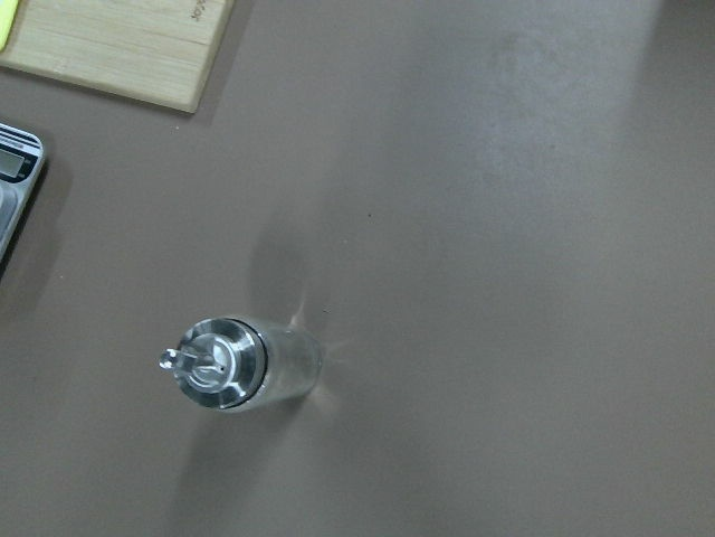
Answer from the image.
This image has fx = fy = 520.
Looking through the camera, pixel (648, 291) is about 43 centimeters away.
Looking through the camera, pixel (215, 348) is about 29 centimeters away.
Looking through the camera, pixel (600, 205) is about 45 centimeters away.
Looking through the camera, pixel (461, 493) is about 43 centimeters away.
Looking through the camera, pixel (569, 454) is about 42 centimeters away.
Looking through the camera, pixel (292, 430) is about 45 centimeters away.
